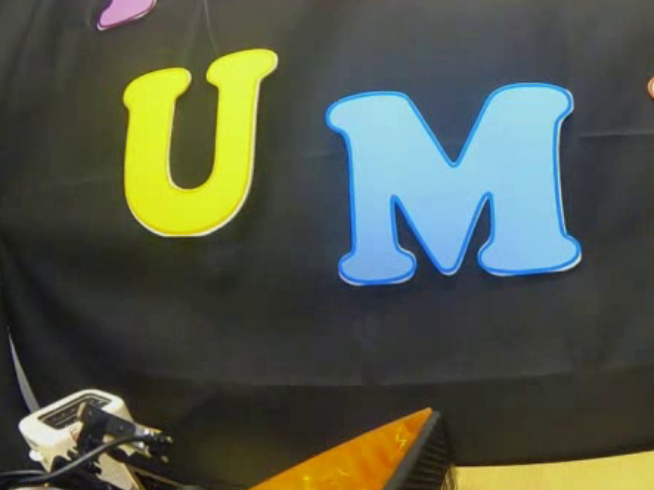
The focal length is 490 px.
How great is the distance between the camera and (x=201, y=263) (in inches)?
29.80

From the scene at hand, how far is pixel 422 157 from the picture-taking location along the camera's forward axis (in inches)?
25.22

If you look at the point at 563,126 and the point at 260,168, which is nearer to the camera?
the point at 563,126

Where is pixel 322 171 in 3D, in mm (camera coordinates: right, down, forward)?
(-10, -117, 689)

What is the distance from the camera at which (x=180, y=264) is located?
2.509ft

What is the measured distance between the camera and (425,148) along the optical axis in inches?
25.12

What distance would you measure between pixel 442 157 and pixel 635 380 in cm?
47.5

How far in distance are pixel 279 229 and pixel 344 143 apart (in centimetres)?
17.1

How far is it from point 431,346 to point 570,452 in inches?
11.66

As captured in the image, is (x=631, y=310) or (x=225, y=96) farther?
(x=225, y=96)

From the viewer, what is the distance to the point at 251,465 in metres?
0.786

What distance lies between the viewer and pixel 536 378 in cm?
61.5

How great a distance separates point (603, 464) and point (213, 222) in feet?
2.371

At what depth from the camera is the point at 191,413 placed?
791 millimetres

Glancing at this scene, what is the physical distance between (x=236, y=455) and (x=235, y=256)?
1.324ft

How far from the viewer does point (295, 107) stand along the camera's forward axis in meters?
0.692

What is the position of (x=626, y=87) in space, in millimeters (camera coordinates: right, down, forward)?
(407, -262, 534)

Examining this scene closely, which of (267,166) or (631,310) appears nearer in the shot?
(631,310)

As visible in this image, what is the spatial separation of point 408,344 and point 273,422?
29.9 cm

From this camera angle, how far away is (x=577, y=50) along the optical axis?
21.83 inches

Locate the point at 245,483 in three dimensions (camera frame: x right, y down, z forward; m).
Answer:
(-0.211, 0.488, 0.791)
